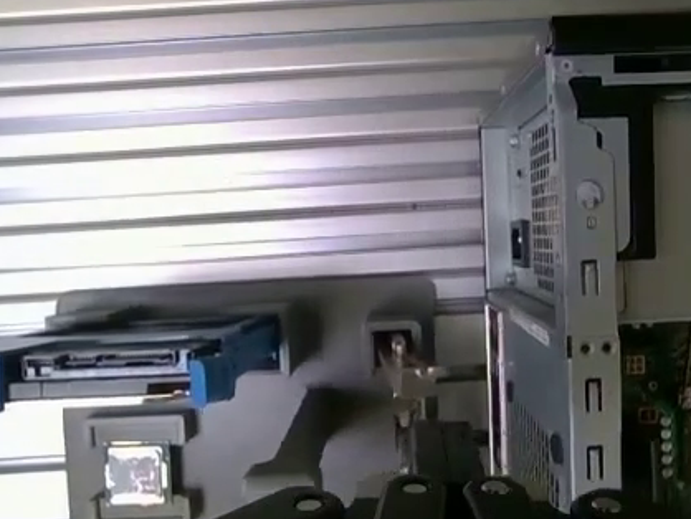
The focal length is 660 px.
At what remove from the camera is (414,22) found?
0.369 meters

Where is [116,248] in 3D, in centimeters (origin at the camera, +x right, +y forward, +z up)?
(-13.2, 38.7, 0.6)

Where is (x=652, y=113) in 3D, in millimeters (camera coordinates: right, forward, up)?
(99, 204, 47)

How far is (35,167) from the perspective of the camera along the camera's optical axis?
389 mm

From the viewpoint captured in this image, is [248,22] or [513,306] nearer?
[513,306]

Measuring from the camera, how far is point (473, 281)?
374 mm

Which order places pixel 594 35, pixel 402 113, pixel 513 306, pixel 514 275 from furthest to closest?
pixel 402 113, pixel 514 275, pixel 513 306, pixel 594 35

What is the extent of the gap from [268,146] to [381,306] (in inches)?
4.41

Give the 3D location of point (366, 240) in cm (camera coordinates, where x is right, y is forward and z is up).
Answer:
(1.2, 37.7, 1.1)

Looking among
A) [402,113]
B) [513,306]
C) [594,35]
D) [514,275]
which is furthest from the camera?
[402,113]

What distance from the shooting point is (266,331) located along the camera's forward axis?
32.6cm

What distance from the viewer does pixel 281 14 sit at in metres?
0.374

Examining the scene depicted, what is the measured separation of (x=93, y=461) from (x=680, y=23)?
0.364 metres

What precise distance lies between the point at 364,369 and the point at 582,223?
7.80 inches

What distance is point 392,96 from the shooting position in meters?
0.372

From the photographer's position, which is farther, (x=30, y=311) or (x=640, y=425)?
(x=30, y=311)

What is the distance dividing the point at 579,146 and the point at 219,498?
28.9cm

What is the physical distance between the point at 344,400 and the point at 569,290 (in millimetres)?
200

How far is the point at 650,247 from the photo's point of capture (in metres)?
0.204

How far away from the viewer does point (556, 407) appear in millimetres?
221

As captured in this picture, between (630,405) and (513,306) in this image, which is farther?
(630,405)

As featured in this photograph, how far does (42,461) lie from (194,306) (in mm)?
130

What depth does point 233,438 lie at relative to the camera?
380 mm
